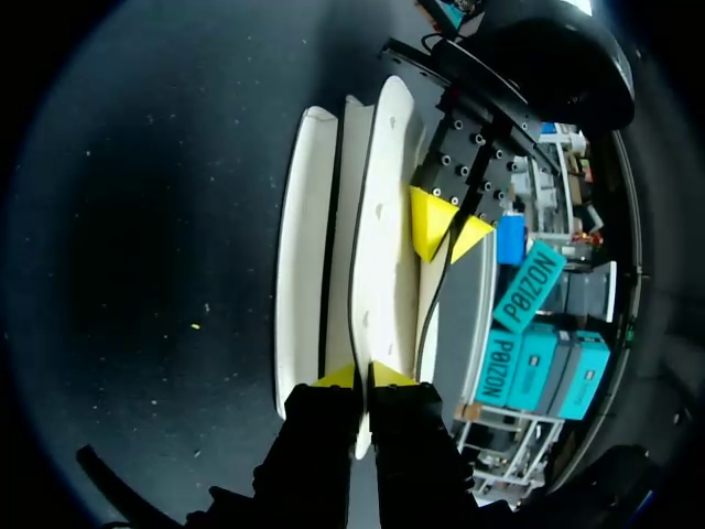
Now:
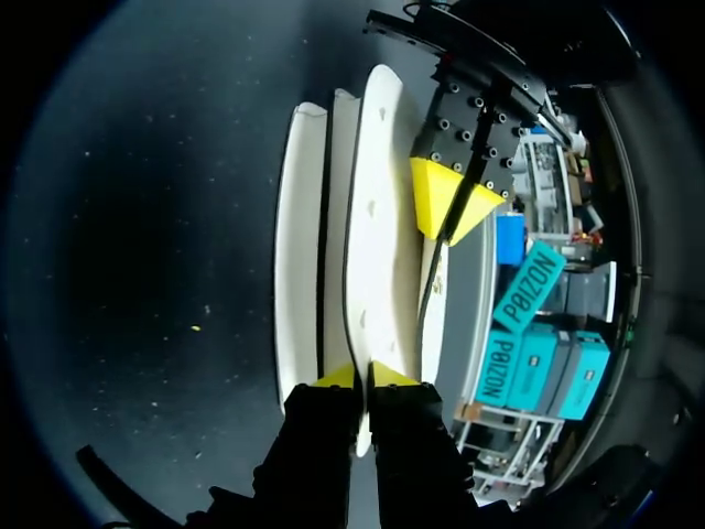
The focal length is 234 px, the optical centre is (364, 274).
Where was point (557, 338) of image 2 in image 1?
[558, 338]
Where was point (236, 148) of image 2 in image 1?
[235, 147]
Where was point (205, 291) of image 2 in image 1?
[205, 289]
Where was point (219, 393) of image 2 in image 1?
[219, 392]
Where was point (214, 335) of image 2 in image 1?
[213, 333]
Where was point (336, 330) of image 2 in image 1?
[339, 329]
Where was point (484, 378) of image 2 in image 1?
[484, 378]
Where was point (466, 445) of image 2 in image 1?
[466, 445]
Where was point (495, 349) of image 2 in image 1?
[495, 349]
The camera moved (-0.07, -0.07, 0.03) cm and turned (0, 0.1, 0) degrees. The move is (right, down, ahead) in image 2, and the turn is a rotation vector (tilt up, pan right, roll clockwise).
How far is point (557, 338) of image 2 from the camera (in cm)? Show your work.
In image 1: (558, 338)
Lens distortion: too large to triangulate
Estimated depth ≈ 67.7 cm
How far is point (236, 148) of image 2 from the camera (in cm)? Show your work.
In image 1: (235, 147)
Lens distortion: too large to triangulate
Estimated depth ≈ 8.8 cm
